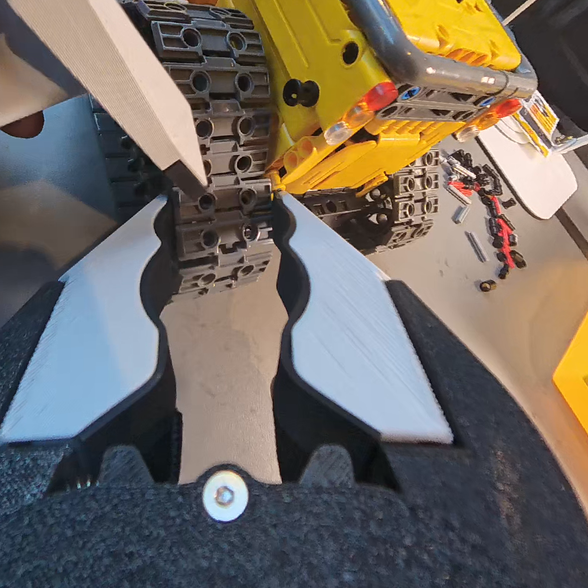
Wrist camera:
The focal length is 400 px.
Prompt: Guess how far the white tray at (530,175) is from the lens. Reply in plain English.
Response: The white tray at (530,175) has a depth from the camera of 16.9 in.

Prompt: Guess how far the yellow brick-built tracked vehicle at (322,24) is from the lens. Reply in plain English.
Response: The yellow brick-built tracked vehicle at (322,24) has a depth from the camera of 4.1 in.

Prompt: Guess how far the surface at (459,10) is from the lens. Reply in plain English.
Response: The surface at (459,10) has a depth from the camera of 4.9 in.

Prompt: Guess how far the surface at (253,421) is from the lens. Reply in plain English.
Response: The surface at (253,421) has a depth from the camera of 6.8 in.

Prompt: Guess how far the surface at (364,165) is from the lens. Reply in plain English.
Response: The surface at (364,165) has a depth from the camera of 6.0 in.

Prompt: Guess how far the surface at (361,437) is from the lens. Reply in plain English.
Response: The surface at (361,437) has a depth from the camera of 2.8 in.

